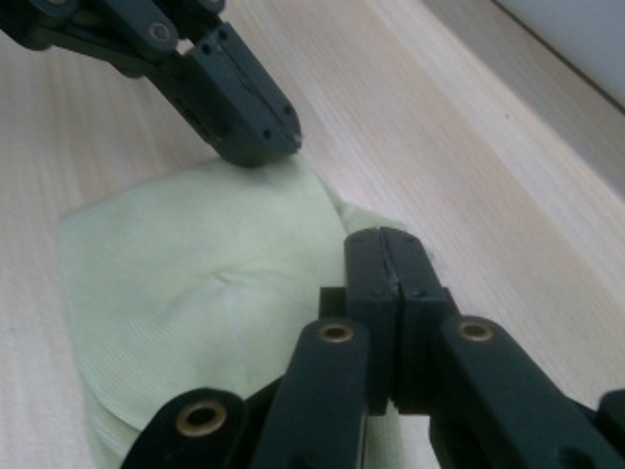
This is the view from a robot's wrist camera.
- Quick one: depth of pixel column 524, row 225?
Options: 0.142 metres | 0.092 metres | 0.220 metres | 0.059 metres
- 0.142 metres
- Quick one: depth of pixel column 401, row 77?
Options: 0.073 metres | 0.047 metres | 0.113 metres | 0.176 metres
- 0.176 metres
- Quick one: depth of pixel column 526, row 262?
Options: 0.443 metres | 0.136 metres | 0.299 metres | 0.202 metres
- 0.136 metres
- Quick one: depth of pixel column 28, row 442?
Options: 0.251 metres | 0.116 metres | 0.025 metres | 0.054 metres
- 0.116 metres
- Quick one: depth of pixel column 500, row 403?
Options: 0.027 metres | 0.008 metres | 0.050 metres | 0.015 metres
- 0.050 metres
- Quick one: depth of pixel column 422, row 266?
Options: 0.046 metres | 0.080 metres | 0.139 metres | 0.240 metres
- 0.080 metres
